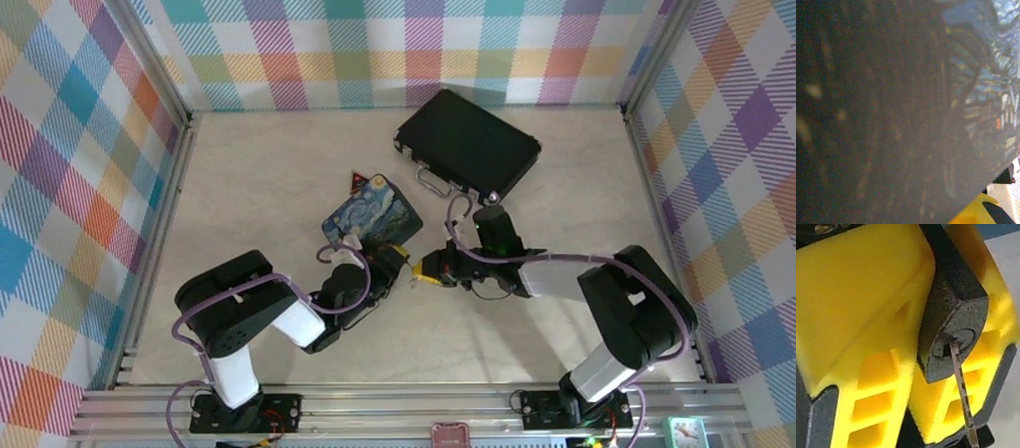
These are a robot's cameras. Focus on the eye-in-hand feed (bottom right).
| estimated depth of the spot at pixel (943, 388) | 11.2 cm |
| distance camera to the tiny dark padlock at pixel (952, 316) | 9.2 cm |
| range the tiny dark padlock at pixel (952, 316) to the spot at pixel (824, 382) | 2.9 cm |
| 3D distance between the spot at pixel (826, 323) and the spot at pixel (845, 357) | 0.9 cm |
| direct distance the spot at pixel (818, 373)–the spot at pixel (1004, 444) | 20.0 cm |
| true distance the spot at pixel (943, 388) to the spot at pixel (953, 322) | 2.5 cm |
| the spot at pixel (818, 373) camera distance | 8.9 cm |
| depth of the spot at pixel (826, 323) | 9.3 cm |
